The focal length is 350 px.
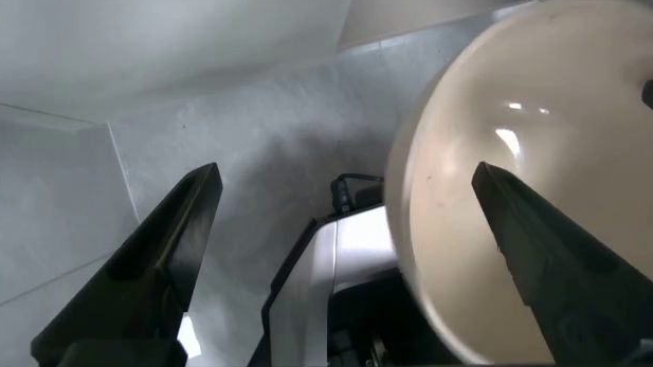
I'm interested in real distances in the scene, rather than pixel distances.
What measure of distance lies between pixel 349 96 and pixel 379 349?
443 mm

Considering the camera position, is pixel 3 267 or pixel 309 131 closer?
pixel 3 267

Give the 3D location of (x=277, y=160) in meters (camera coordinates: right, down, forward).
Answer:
(-0.092, -0.044, 0.665)

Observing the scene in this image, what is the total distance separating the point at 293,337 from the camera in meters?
0.46

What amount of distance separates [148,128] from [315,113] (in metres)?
0.30

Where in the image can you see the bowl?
(452, 207)

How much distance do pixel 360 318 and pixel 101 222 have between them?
43.6 cm

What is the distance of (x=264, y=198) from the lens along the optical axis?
0.67 metres

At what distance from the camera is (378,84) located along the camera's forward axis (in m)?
0.67

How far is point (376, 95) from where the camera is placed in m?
0.68

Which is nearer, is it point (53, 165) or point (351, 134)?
point (53, 165)

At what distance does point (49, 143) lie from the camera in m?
0.49

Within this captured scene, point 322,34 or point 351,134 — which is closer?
point 322,34

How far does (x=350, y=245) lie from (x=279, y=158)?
0.28 metres

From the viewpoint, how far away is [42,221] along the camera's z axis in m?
0.45

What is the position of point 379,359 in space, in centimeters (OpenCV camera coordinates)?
(7.7, 25.6, 50.1)

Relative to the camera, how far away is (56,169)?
1.622ft

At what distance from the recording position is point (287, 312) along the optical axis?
0.46 m
